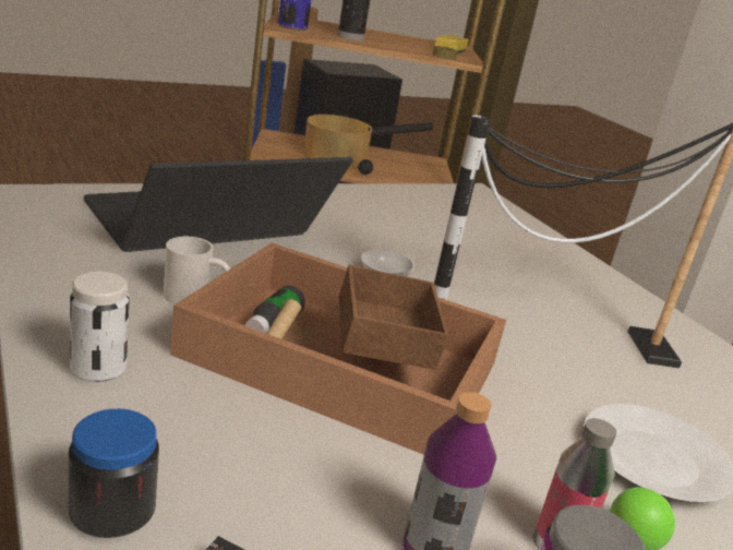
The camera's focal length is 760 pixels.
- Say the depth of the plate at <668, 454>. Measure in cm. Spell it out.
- Ninety-eight centimetres.
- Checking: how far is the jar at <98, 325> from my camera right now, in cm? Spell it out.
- Eighty-eight centimetres.
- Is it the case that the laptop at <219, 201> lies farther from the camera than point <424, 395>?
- Yes.
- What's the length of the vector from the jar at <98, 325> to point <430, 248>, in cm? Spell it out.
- Seventy-four centimetres.
